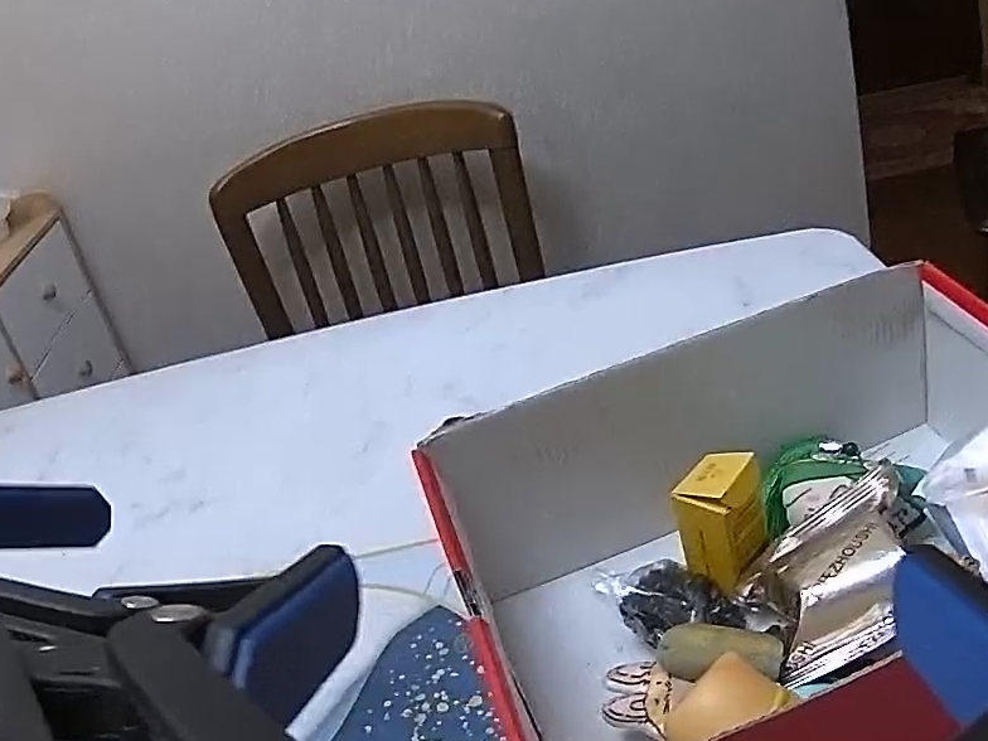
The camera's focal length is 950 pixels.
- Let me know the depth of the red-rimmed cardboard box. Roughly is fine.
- 46 cm
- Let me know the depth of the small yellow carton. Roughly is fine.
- 41 cm
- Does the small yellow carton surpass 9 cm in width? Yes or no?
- No
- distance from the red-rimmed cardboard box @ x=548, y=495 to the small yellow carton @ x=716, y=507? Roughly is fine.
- 9 cm
